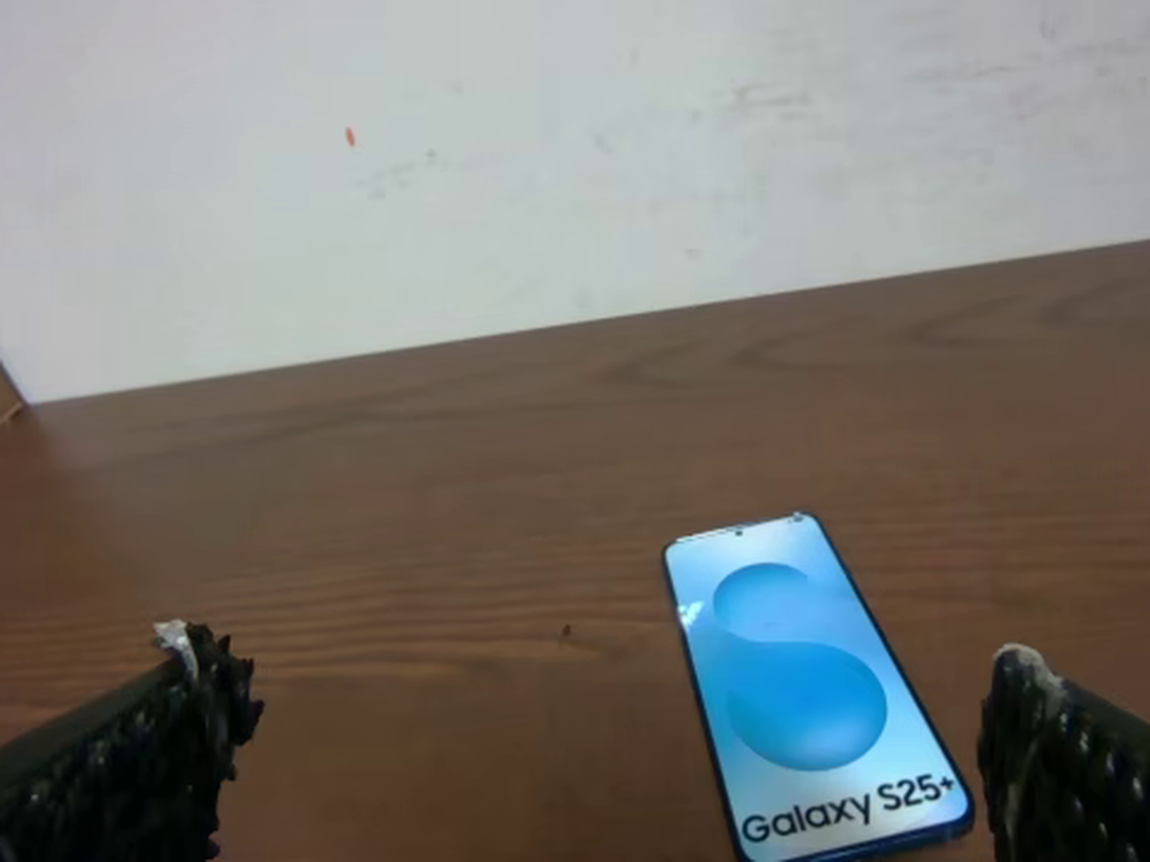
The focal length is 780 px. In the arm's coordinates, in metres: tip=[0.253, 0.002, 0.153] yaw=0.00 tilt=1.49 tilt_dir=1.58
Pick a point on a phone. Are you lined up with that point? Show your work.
Phone: at (842, 781)
Going straight down, the gripper lands: below the image
Gap right in the image ≈ 0.047 m
Gap up in the image ≈ 0.094 m
Image right, in the arm's axes = (cos(yaw), sin(yaw)) = (cos(0.00), sin(0.00)) = (1.000, 0.000)
Image up, in the arm's axes = (-sin(yaw), cos(yaw)) = (0.000, 1.000)
Move = gap right × image right + gap up × image up = 0.047 × (1.000, 0.000) + 0.094 × (0.000, 1.000) = (0.047, 0.094) m
New position = tip + move = (0.253, 0.002) + (0.047, 0.094) = (0.300, 0.096) m
Distance to move = √(0.047² + 0.094²) = 0.105 m
Lined up (within 0.02 m)? 0.105 ≥ 0.02, so no
